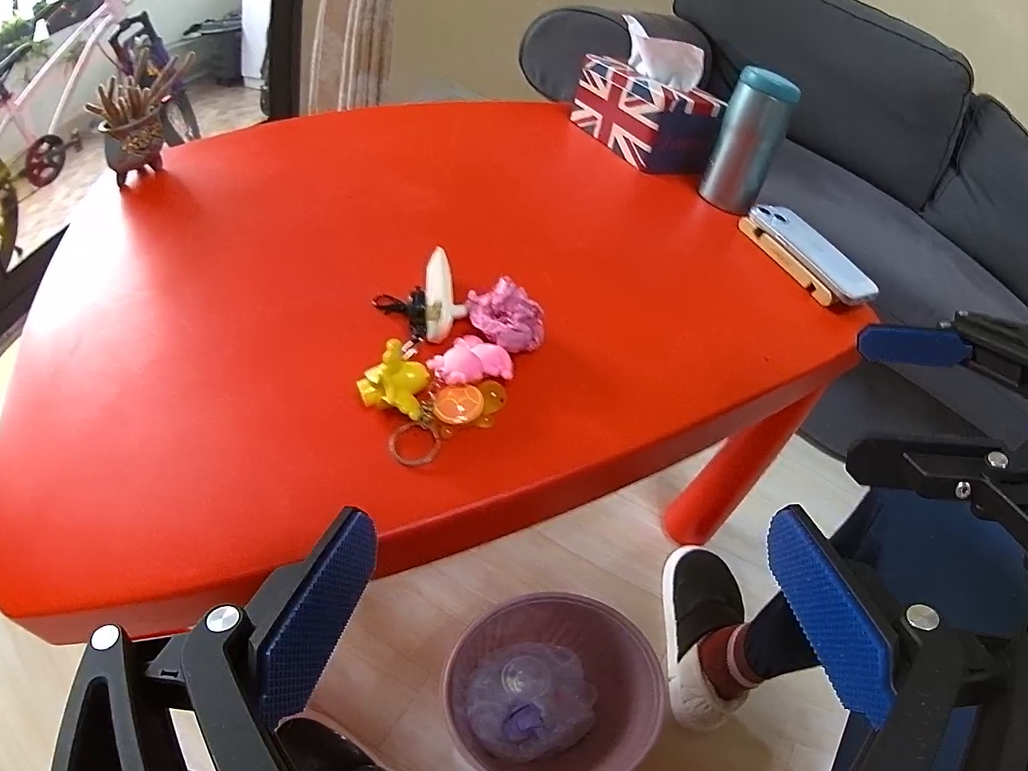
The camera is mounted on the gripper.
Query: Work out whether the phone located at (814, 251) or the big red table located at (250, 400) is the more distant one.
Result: My answer is the phone.
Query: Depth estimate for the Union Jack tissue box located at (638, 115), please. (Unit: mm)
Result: It's about 480 millimeters away.
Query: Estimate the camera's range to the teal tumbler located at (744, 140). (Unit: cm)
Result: Depth: 43.0 centimeters.
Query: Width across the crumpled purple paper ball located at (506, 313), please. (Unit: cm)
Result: roughly 4.5 centimeters
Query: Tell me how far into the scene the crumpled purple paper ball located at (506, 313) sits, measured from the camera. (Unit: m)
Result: Its depth is about 0.267 meters.
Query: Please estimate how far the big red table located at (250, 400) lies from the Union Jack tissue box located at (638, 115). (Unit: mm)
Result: Somewhere around 467 millimeters.
